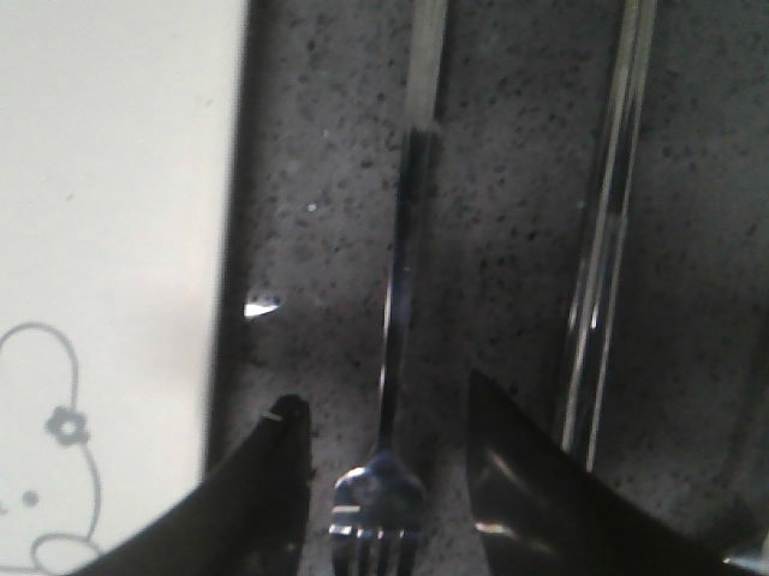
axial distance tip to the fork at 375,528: 1.1 in
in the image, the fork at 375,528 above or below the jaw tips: below
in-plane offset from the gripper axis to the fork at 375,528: left: 0.2 in; down: 1.9 in
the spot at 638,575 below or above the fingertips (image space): below
